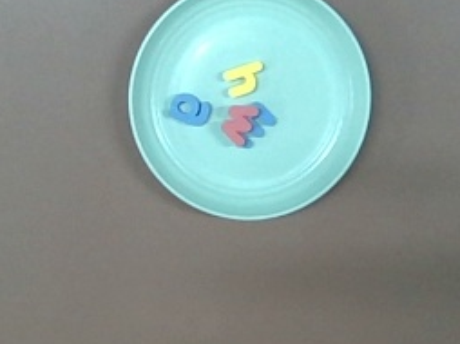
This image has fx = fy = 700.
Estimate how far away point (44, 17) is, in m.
0.593
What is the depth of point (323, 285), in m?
0.638
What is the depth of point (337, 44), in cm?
57.9
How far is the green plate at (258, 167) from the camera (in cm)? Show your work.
True size ~ 19.9 cm
Opposite edges: (164, 184), (334, 13)
Size in pixels = sqrt((334 - 164)**2 + (184 - 13)**2) = 241 px
Depth = focal length * true size / size in pixels = 700 * 19.9 / 241 = 57.8 cm
